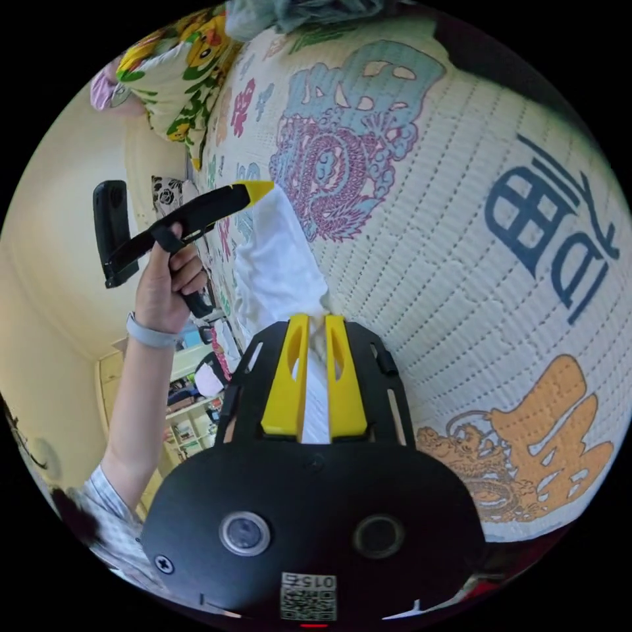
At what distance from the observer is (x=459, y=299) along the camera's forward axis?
0.064 m

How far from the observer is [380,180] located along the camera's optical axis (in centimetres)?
7.4

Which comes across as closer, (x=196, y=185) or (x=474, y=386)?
(x=474, y=386)

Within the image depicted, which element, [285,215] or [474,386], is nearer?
[474,386]

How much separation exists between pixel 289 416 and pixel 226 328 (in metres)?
1.468

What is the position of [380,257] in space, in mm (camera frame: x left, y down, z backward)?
(-33, -32, -91)

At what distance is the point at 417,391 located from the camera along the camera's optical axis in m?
0.096

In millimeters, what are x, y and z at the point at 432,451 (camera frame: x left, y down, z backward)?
(-81, 93, -96)

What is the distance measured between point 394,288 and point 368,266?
0.020 meters

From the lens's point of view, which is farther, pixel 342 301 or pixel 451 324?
pixel 342 301

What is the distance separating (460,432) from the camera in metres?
0.075

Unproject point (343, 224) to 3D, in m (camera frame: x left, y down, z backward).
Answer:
(-0.015, -0.057, -0.103)

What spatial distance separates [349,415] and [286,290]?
5.49 inches

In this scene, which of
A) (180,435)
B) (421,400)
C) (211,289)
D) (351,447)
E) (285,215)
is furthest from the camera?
(180,435)

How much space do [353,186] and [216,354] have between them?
1.791 m

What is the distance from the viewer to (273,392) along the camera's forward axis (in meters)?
0.071

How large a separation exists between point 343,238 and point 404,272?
0.045 m

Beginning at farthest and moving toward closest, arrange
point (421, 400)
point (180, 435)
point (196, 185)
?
point (180, 435) → point (196, 185) → point (421, 400)

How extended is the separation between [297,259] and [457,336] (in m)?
0.132

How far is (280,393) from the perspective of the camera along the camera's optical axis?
0.071m

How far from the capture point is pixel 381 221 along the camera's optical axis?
0.272 feet

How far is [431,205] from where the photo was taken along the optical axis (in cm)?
6.0

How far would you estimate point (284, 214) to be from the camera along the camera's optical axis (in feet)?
0.485
